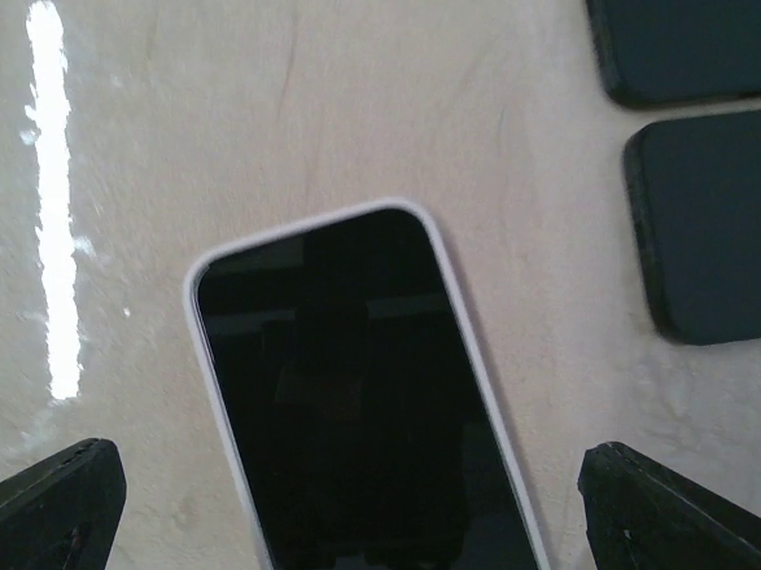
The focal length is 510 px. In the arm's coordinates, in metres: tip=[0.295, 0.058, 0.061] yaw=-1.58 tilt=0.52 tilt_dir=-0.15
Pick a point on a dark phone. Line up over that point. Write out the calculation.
Dark phone: at (692, 170)
Spot straight below the gripper: (337, 423)
Gap right in the picture ≈ 0.110 m
Gap up in the picture ≈ 0.075 m
Picture right, in the arm's axes = (cos(yaw), sin(yaw)) = (cos(-1.58), sin(-1.58)) = (-0.009, -1.000)
Picture up, in the arm's axes = (-sin(yaw), cos(yaw)) = (1.000, -0.009)
Move = gap right · picture right + gap up · picture up = 0.110 · (-0.009, -1.000) + 0.075 · (1.000, -0.009) = (0.074, -0.111) m
Goal = tip + move = (0.295, 0.058) + (0.074, -0.111) = (0.369, -0.053) m
Distance to move = √(0.074² + (-0.111)²) = 0.133 m
Lined up already (within 0.02 m)? 0.133 ≥ 0.02, so no
